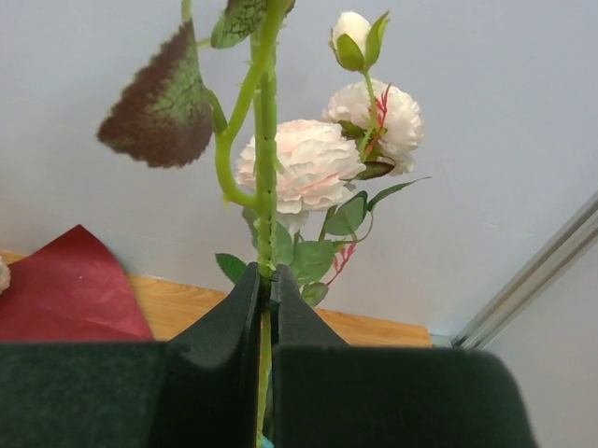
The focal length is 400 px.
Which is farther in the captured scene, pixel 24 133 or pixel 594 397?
pixel 594 397

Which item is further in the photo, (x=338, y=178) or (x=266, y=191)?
(x=338, y=178)

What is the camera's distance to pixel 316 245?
26.8cm

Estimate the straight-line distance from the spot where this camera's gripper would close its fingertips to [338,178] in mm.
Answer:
109

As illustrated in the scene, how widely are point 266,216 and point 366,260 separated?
0.482m

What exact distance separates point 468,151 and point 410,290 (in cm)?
25.0

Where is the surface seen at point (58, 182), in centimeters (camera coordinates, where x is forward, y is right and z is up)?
(49.2, -30.2, 5.2)

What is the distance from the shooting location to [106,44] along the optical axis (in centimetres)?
38.8

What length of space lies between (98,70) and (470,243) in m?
0.510

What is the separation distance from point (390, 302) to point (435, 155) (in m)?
0.273

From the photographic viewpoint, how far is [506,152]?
18.59 inches

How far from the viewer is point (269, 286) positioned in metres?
0.119

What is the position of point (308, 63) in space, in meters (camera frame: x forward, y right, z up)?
(0.407, 0.010, 0.163)

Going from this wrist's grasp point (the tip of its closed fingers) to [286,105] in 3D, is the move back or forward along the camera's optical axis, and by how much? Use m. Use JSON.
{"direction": "forward", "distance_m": 0.285}

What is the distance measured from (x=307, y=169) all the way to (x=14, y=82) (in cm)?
37.3

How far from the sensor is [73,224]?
0.537 meters

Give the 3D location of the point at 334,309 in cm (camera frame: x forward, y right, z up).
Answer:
(66.1, 5.7, -14.0)

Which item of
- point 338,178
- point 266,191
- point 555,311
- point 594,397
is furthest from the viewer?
point 555,311

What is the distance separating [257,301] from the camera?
0.105 m

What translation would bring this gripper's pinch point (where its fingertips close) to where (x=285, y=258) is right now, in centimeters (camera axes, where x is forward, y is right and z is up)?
(10.8, 0.2, -0.3)

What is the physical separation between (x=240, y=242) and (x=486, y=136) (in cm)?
33.6

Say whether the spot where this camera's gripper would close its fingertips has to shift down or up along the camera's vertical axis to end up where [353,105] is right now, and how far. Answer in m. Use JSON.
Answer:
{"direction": "up", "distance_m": 0.098}

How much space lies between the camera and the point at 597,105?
432mm

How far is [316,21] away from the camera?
14.98 inches

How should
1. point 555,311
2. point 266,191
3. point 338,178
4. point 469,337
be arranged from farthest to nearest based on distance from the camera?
point 469,337
point 555,311
point 338,178
point 266,191

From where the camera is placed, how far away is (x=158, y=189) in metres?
0.502

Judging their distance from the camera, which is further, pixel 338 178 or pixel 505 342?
pixel 505 342
